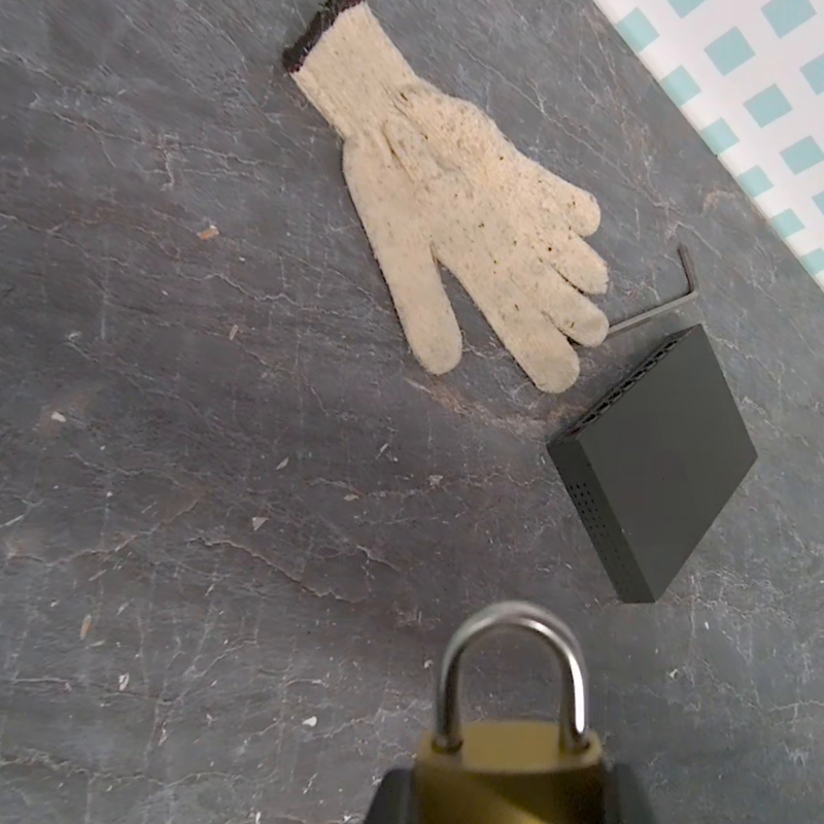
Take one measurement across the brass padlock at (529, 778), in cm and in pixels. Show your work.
Physical size: about 2.3 cm
Edges: (415, 778), (603, 778)
Size in pixels = 603 - 415 = 188 px
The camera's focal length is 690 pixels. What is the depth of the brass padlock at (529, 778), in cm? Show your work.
Depth = focal length * physical size / size in pixels = 690 * 2.3 / 188 = 8.4 cm
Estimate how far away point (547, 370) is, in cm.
38.8
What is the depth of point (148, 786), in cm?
23.2
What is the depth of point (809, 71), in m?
0.56
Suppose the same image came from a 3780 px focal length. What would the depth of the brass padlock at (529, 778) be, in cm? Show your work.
Depth = focal length * physical size / size in pixels = 3780 * 2.3 / 188 = 46.2 cm
